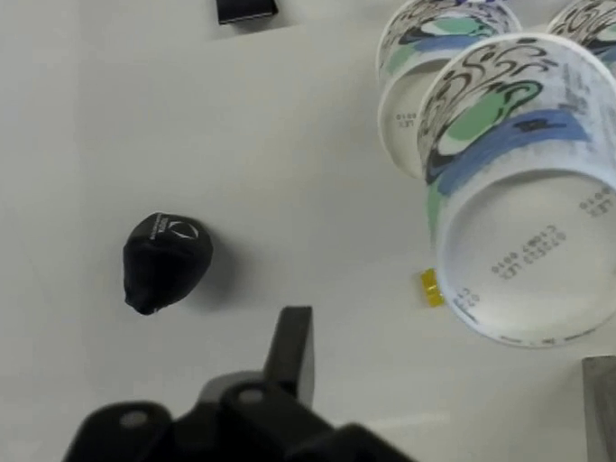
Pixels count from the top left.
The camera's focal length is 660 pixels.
Say the depth of the spot at pixel 289,235.
(A) 27.0cm
(B) 46.0cm
Answer: B
Tell me the distance between the camera and the spot at pixel 508,161.
(A) 17.6cm
(B) 60.8cm
(C) 113.1cm
(D) 32.7cm
Answer: A
Work out how far the spot at pixel 400,328 is from the camera's viewpoint.
(A) 11.4cm
(B) 23.3cm
(C) 47.6cm
Answer: C
I'm trying to tell which is farther from the camera, the spot at pixel 278,137 or the spot at pixel 150,379.
(A) the spot at pixel 150,379
(B) the spot at pixel 278,137
Answer: A
